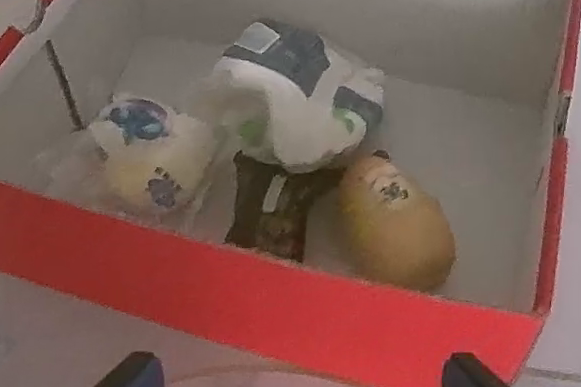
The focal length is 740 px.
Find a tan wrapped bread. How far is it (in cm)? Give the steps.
Pixel: (398, 227)
Edges: (338, 182), (446, 281)
Apparent span = sqrt((446 - 338)^2 + (281 - 182)^2) = 147 px
Physical span ≈ 6.8 cm
Depth = focal length * physical span / apparent span = 740 * 6.8 / 147 = 34.2 cm
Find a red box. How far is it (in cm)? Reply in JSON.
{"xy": [223, 292], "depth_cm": 29.2}
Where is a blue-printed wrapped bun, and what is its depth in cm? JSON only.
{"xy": [153, 162], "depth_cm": 34.1}
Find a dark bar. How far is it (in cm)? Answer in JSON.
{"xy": [268, 207], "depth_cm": 34.3}
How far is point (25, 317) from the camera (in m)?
0.35
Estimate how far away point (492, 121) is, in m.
0.42
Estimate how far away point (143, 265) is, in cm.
29.2
